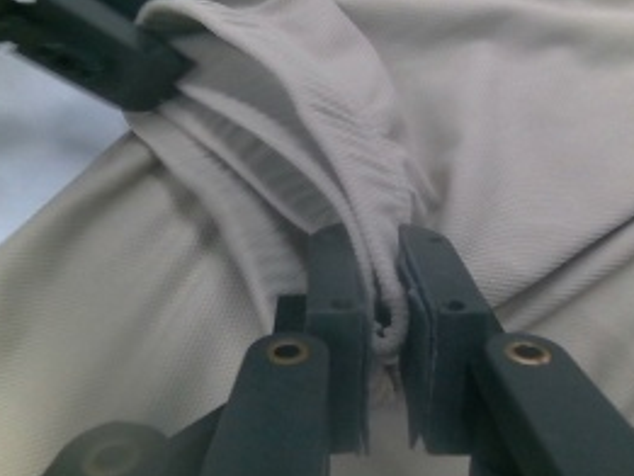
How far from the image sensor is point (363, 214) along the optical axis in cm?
10.1

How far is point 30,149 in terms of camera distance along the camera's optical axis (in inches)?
6.72

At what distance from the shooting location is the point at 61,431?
4.06 inches

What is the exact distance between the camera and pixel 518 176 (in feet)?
0.414

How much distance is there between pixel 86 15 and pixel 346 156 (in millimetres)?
60

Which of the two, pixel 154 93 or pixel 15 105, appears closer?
pixel 154 93

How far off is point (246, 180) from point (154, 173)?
0.033 meters

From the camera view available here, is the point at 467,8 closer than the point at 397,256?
No

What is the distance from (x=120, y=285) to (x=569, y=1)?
0.159m

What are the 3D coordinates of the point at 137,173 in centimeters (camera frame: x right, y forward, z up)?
(-4.9, 14.4, 1.7)

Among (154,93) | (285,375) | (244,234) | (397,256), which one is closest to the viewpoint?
(285,375)

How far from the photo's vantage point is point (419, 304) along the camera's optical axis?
0.078 metres

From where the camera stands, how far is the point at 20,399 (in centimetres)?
10.6

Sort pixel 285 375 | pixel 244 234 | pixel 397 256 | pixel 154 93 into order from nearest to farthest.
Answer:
pixel 285 375 → pixel 397 256 → pixel 244 234 → pixel 154 93

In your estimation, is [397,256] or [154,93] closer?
[397,256]

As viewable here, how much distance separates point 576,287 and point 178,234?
0.294ft

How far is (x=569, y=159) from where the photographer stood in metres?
0.128

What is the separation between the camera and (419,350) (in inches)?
3.07

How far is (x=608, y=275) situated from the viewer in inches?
4.30

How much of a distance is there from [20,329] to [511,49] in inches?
6.01

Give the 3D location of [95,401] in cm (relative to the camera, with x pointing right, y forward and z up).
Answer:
(-4.4, 10.6, -3.3)

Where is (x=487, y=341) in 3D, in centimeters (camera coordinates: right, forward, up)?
(2.3, 7.1, -1.4)

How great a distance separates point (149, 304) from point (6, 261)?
0.118 ft
